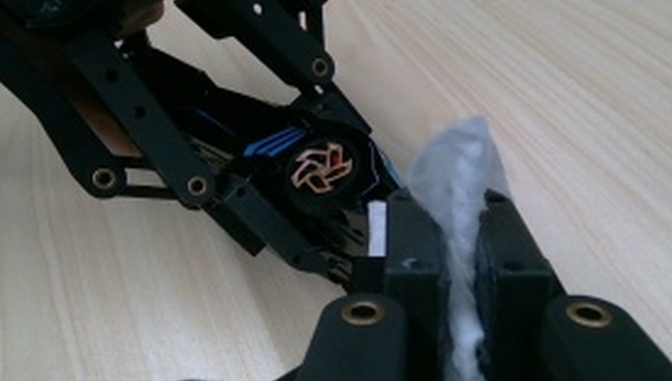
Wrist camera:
How far is the car at (x=318, y=172) from me, looking through this camera?
149 mm

I want to know how far the crumpled white wipe at (x=458, y=172) is from the camera.
90 mm

How far from the camera would you say point (x=13, y=59) is?
123 mm

what is distance of point (x=164, y=206) to the camera
236 mm

